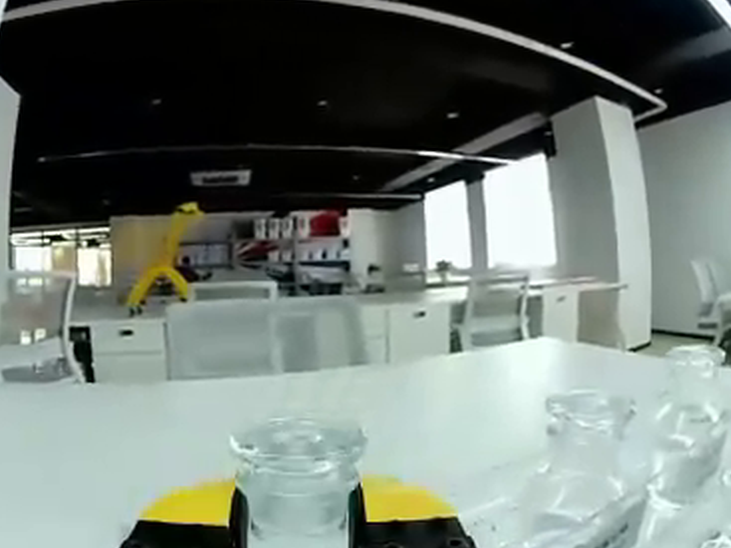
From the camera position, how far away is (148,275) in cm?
207.9

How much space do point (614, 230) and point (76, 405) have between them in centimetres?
432.3

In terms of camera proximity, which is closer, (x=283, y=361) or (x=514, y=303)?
(x=283, y=361)

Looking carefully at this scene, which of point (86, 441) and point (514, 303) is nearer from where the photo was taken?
point (86, 441)

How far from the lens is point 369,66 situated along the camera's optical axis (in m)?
3.37

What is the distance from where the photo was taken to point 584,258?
4.02m

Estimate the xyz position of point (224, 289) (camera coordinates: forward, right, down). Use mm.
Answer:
(1943, -679, 78)

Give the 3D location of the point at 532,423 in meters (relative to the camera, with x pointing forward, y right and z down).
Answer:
(0.505, 0.229, 0.195)

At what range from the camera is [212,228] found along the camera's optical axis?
4749 mm

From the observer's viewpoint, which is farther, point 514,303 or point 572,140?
point 572,140

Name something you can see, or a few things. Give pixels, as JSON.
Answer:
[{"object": "clear reagent rack", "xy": [602, 537]}]

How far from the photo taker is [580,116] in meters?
3.88

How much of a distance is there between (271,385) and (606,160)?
4145 mm

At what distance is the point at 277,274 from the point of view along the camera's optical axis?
4.59m

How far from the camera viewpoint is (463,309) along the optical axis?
2.54 metres

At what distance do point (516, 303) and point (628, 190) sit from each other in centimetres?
235.2

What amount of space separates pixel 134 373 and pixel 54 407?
1.50 m

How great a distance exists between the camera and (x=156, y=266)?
2093 mm
